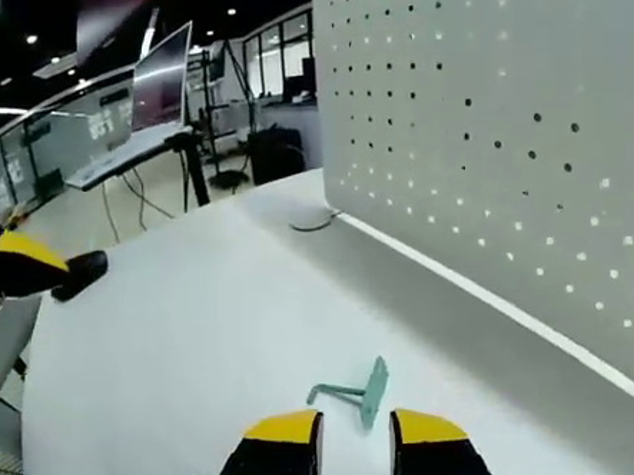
Taking depth into account, the white counter @ 165,375 and the pegboard @ 566,132 are 313 mm apart.
The camera's distance to the surface at 560,153 comes out to 132 mm.
Of the two, the white counter @ 165,375 and the loose green hook @ 359,394, the one nearest the camera is the loose green hook.
The direct distance between the surface at 511,314 and the loose green hook @ 359,394 works out to 140 mm.
The camera's distance to the pegboard @ 566,132 comes out to 124 mm.
Compared with the surface at 573,221, the surface at 511,314 is farther from the lens by 62 mm.
From the lens, the surface at 524,465 is about 98 mm away.
